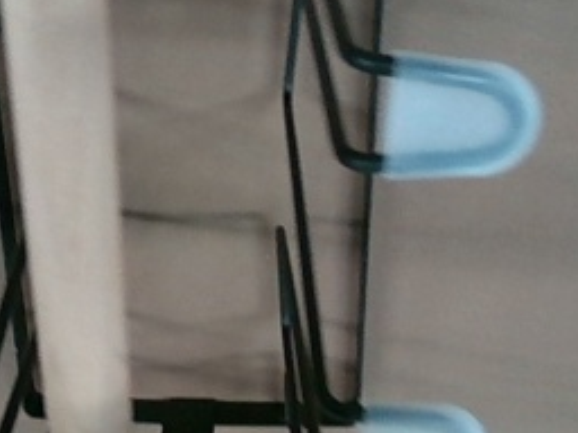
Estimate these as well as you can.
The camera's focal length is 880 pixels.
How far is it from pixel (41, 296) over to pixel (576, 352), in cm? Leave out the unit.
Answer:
26.9
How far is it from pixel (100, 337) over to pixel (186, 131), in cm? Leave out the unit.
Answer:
18.3
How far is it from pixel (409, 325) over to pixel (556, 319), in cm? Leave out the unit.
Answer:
5.3
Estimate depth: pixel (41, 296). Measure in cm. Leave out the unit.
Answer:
11.7
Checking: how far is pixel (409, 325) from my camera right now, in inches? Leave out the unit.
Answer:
13.2
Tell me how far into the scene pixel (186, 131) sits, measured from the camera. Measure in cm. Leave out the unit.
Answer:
29.7
